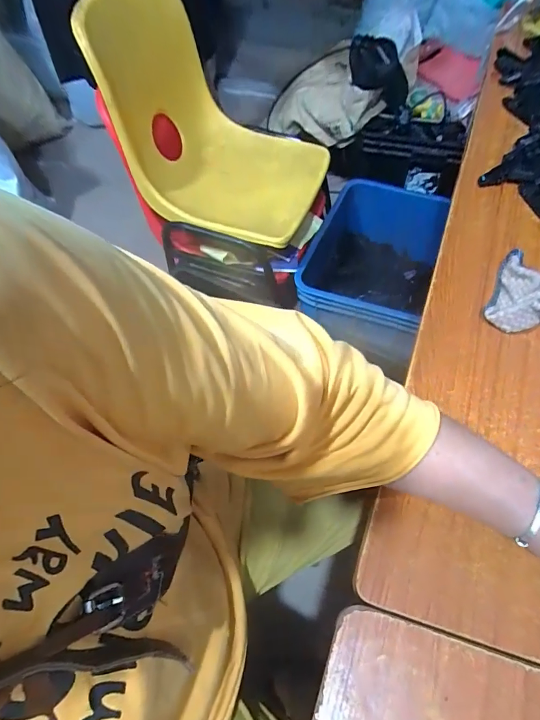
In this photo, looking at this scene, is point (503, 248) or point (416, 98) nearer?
point (503, 248)

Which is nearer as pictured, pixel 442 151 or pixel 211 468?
pixel 211 468

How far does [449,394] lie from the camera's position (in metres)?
0.399

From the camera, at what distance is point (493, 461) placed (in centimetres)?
27.1

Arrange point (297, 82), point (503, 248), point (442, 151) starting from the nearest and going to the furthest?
point (503, 248) < point (442, 151) < point (297, 82)

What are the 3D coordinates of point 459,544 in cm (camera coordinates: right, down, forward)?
(17.0, 16.6, 31.3)

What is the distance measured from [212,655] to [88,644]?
17.1 centimetres

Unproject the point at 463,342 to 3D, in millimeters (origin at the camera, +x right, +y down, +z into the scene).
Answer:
(226, -18, 437)

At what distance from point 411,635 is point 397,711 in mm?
53

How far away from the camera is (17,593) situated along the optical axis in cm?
17.9

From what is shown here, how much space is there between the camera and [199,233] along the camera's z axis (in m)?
0.914

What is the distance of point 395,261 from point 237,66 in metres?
1.550

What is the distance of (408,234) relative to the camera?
3.685ft

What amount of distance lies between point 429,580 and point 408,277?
907 mm

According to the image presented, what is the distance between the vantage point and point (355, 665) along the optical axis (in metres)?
0.271

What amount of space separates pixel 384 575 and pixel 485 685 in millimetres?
108

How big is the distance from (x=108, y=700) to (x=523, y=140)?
2.730 ft

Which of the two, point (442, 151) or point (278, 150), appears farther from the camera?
point (442, 151)

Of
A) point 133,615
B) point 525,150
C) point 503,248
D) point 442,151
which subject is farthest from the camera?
point 442,151

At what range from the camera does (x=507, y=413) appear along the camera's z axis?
14.93 inches

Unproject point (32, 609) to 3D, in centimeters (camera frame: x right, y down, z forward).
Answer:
(-11.1, 11.9, 18.2)

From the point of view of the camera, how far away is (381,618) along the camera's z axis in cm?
28.6

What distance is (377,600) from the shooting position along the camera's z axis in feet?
0.969
